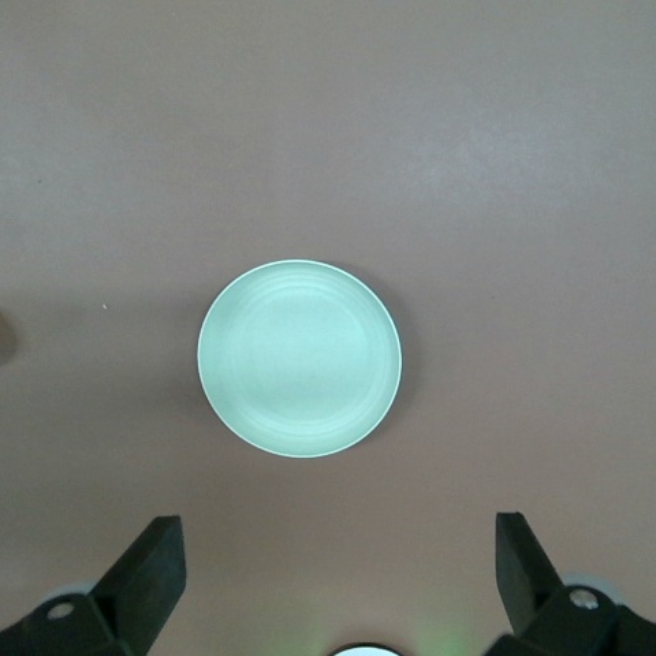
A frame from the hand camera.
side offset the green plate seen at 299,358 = left by 7.0 cm
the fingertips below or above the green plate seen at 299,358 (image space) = below
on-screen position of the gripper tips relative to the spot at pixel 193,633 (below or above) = above
